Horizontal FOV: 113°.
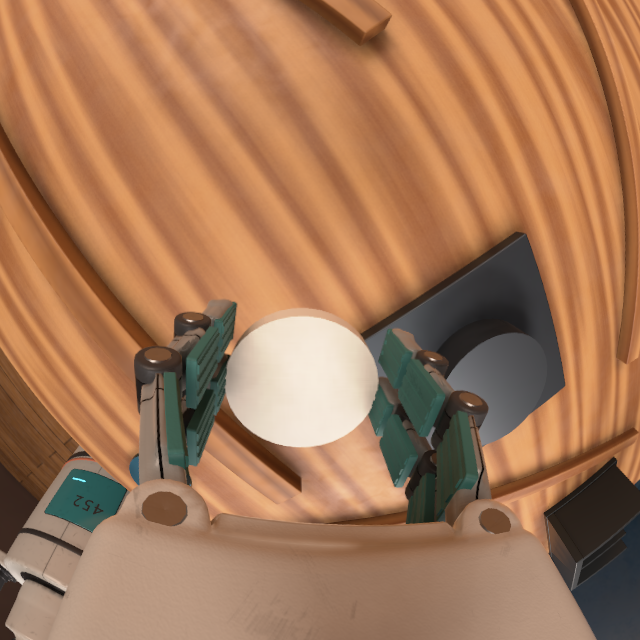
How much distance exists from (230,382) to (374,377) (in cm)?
7.0

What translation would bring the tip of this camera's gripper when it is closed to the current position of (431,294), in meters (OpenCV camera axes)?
(0.108, -0.048, 0.135)

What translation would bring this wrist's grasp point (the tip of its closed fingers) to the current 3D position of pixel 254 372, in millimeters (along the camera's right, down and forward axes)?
(-25, 0, 4)

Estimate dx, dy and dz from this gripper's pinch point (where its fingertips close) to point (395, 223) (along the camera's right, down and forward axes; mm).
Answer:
(73, -110, 124)

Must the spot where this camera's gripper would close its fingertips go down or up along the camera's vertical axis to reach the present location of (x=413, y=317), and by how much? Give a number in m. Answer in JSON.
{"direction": "up", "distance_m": 0.027}

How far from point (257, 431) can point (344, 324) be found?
7.3 cm

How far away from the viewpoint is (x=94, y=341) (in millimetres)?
290

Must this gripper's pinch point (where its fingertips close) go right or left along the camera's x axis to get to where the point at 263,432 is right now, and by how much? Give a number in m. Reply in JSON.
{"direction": "left", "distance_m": 0.024}

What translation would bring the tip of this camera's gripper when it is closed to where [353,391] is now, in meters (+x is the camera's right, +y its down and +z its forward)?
(0.023, 0.010, 0.011)

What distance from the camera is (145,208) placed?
25.1cm

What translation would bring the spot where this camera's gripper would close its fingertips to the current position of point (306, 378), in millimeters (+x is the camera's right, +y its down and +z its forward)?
(0, 3, 7)

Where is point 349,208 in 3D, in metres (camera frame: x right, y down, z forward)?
(0.025, -0.095, 0.265)

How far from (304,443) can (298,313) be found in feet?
0.240

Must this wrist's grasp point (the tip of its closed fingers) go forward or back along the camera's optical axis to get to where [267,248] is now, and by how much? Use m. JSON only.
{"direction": "forward", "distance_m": 0.126}

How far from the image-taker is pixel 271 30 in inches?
7.97

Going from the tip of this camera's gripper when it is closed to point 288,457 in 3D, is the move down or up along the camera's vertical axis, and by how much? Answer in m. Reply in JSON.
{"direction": "down", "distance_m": 0.135}

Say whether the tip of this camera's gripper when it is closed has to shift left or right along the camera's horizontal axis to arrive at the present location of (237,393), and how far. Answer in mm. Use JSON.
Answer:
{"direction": "left", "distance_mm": 35}

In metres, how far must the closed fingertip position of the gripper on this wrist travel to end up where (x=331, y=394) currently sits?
0.020

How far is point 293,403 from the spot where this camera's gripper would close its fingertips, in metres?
0.021

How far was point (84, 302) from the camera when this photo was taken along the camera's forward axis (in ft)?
0.819
